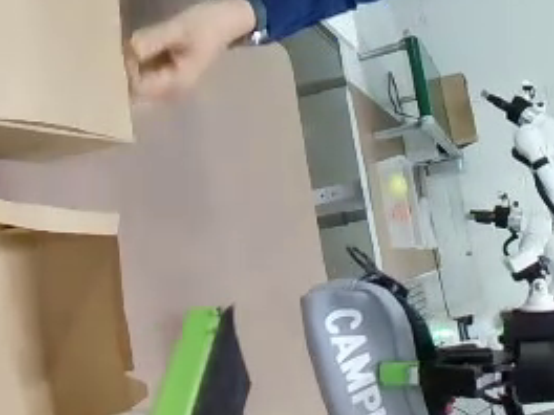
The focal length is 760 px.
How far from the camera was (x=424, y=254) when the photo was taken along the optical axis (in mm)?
2307

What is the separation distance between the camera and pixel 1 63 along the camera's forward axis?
1.364 ft

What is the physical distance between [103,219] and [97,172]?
0.504 ft

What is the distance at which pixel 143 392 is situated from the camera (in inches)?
20.70

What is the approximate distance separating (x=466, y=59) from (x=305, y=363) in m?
2.78

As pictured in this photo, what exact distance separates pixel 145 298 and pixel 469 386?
0.30 m

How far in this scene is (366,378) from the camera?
0.70 metres

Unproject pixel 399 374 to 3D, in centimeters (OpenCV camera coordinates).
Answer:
(11.1, 15.8, 69.9)

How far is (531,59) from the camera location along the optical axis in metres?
3.40

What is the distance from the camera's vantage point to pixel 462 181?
3.35 metres

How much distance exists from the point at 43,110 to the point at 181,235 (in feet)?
1.16

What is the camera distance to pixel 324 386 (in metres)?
0.69

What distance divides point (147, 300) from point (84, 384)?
0.565 ft

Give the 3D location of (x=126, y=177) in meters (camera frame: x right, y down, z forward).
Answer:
(-0.141, -0.026, 0.704)

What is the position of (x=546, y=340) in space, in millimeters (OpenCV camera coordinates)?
(239, 125, 653)

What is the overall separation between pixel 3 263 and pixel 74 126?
0.12m

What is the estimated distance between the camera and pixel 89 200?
640 millimetres

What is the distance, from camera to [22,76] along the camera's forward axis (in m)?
0.43

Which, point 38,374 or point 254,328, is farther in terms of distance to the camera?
point 254,328
